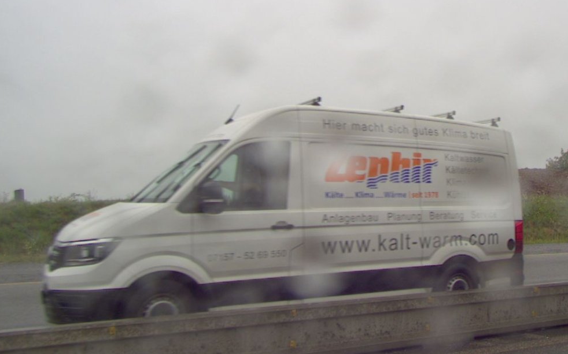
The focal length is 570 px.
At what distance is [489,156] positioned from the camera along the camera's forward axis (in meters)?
7.34

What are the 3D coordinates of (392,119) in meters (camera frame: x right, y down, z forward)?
(1.33, -0.67, 6.83)

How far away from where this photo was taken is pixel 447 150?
707 cm

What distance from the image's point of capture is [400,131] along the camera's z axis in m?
6.84

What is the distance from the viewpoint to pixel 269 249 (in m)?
6.04

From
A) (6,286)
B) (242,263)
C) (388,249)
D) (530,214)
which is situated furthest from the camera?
(6,286)

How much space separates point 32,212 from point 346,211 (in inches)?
620

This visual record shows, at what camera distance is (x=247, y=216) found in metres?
6.01

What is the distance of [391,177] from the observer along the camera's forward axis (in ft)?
22.1

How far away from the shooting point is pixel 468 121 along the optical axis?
728 centimetres

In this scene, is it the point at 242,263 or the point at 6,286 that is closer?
the point at 242,263

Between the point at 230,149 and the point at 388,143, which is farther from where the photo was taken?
the point at 388,143

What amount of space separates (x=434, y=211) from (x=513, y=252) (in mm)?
1551

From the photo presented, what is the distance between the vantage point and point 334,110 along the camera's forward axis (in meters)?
6.57

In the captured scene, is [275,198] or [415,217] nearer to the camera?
[275,198]

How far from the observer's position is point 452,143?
7.14 meters

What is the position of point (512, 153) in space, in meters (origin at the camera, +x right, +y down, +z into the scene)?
(3.14, -0.31, 7.50)

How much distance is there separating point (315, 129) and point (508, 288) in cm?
285

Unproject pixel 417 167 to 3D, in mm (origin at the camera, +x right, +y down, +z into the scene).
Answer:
(1645, -116, 6860)

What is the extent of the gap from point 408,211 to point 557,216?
2.63 meters

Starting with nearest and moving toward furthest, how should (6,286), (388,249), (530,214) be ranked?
(388,249)
(530,214)
(6,286)

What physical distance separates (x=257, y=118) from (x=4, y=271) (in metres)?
7.74

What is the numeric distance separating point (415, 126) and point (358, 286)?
6.63 feet
